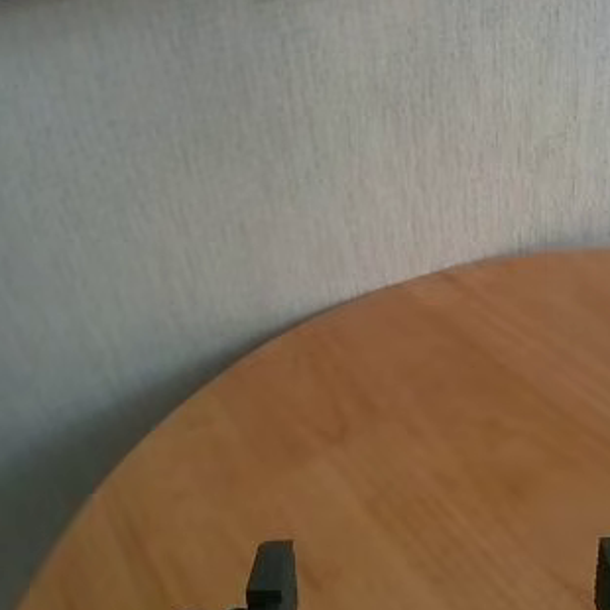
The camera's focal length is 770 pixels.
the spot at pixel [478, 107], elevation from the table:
4.4 inches
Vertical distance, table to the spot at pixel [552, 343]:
0.0 inches
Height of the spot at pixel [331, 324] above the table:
0.0 inches
